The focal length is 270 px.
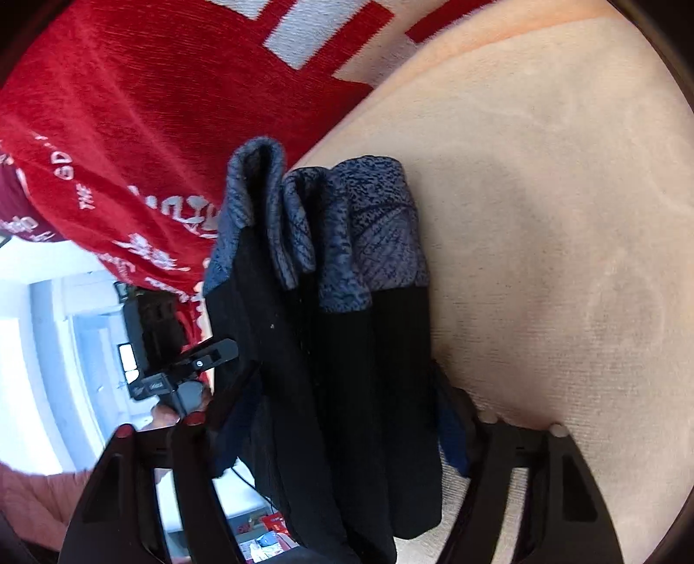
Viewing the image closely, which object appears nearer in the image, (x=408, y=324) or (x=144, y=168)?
(x=408, y=324)

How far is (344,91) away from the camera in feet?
0.42

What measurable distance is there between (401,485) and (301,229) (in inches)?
4.52

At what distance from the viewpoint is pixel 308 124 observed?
15.9cm

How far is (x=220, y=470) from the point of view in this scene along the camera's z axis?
62mm

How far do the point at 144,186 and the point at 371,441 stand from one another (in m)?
0.28

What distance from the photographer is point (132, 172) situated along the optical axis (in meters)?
0.17

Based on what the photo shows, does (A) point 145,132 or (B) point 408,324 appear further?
(A) point 145,132

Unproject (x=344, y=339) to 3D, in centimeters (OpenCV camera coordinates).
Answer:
(0.2, 1.6, 9.4)

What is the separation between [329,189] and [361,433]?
93mm

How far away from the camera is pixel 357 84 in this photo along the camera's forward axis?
0.393ft

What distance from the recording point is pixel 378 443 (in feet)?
0.30

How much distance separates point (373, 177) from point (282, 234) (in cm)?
4.1

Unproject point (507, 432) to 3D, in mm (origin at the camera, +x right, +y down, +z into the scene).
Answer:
(51, 42, 61)

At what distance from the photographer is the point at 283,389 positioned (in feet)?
0.32

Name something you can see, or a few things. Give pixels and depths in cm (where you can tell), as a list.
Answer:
- towel [564,217]
- waistband [325,230]: 9.5 cm
- blanket [152,109]: 10.7 cm
- pants [347,391]: 9.4 cm

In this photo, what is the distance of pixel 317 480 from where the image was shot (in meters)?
0.10
